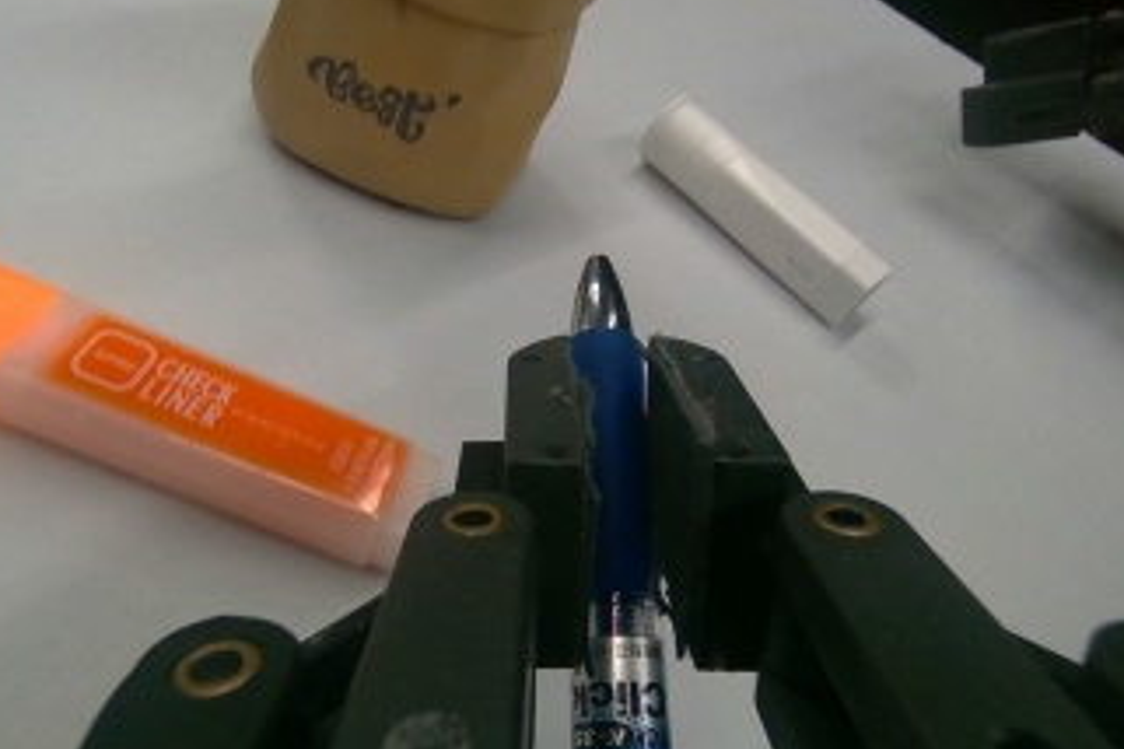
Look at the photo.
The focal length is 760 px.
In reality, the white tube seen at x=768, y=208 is 25mm wide.
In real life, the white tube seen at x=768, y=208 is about 89mm long.
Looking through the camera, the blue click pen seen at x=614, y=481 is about 95mm away.
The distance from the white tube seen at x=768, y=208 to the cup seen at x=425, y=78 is 116mm.
